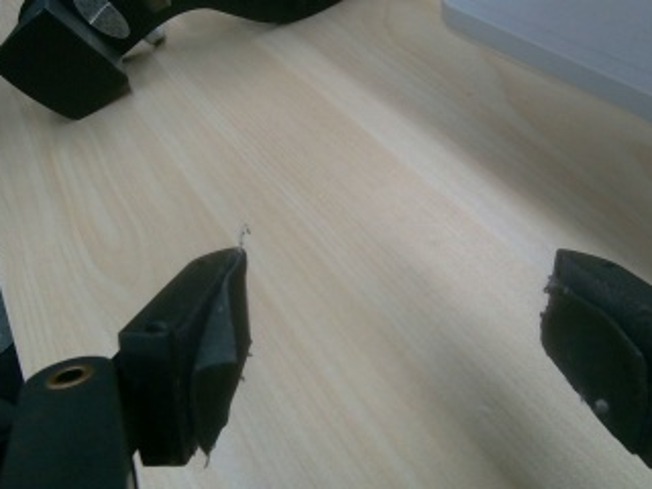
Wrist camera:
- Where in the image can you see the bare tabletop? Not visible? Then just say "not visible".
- [353, 184]
